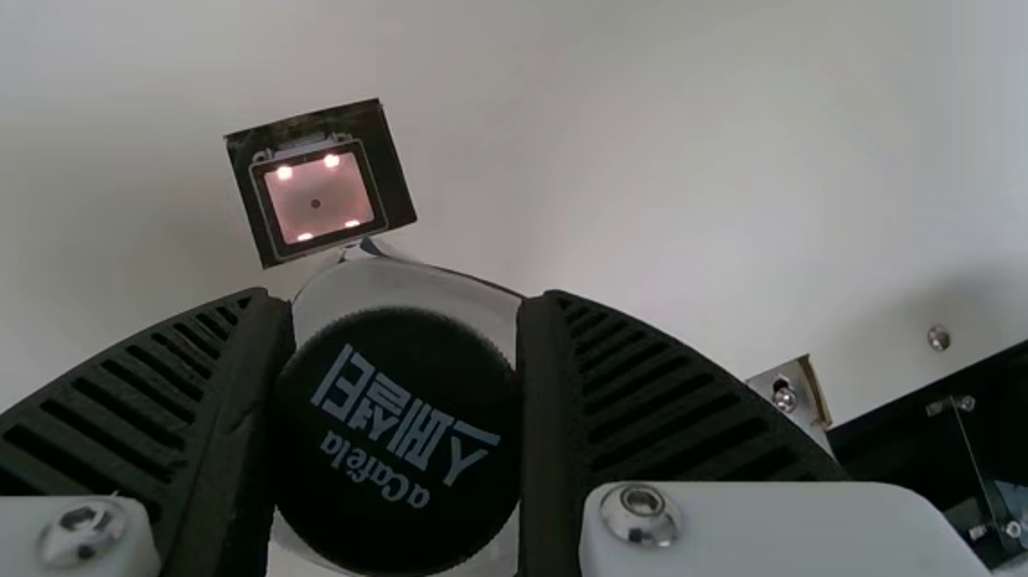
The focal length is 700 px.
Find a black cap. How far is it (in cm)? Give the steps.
Location: (394, 428)
Edges: (394, 308), (394, 576)
Apparent size = 576 - 308 = 268 px
Physical size ≈ 3.9 cm
Depth = focal length * physical size / apparent size = 700 * 3.9 / 268 = 10.2 cm
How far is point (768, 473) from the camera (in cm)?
8.2
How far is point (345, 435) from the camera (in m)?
0.103
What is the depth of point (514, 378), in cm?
10.7
